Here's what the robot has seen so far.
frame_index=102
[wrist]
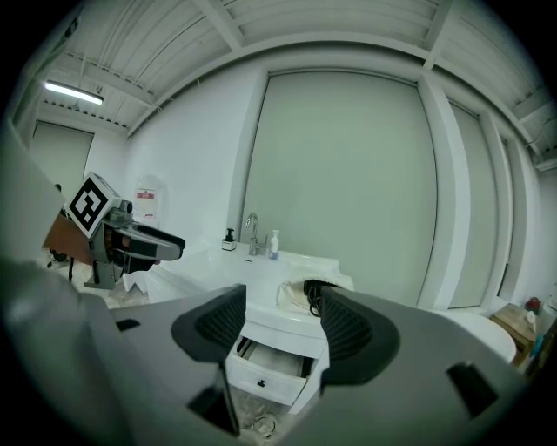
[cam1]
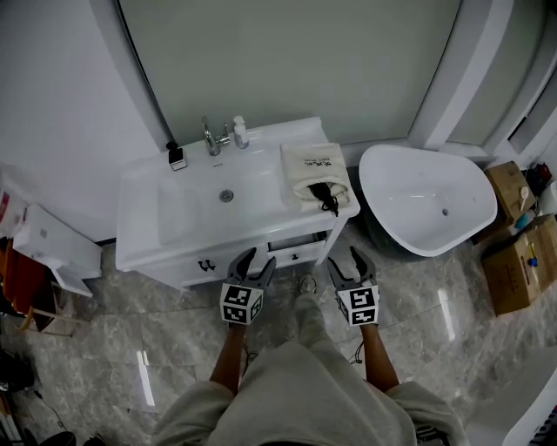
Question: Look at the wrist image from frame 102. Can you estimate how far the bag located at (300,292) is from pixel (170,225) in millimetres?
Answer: approx. 1485mm

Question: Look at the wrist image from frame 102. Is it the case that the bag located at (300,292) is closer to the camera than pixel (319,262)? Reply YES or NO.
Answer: YES

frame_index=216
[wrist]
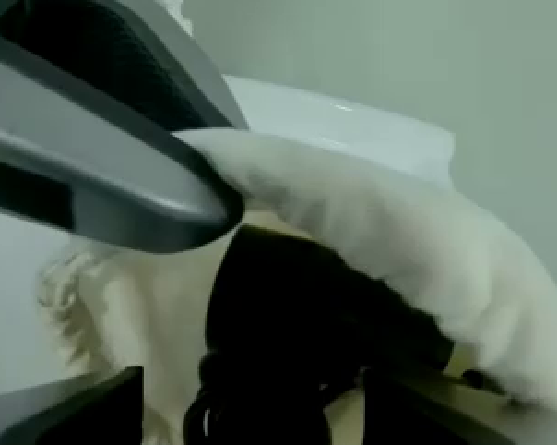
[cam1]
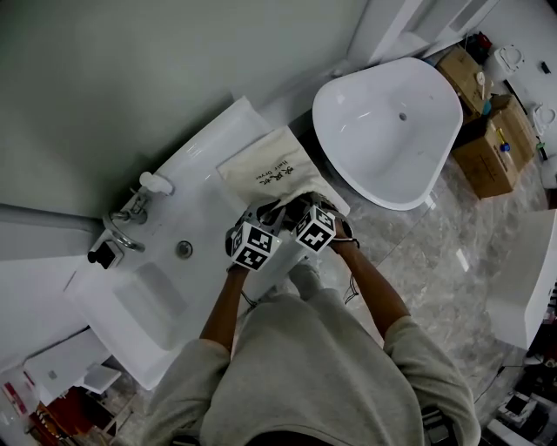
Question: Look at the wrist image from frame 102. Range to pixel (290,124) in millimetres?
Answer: approx. 962mm

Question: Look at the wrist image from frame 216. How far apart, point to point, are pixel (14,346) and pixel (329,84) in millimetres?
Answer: approx. 667mm

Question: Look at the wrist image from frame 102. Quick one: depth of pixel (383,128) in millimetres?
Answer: approx. 742mm

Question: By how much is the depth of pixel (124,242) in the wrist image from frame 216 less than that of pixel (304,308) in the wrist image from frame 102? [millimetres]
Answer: 312mm

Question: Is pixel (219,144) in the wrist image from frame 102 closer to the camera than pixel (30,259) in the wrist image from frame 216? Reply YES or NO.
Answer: NO

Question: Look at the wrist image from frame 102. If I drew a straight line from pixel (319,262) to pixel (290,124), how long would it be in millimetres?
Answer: approx. 1107mm

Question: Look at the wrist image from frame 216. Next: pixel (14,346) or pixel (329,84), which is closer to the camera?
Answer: pixel (14,346)

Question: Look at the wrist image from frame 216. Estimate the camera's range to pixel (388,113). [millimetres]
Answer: approx. 378mm

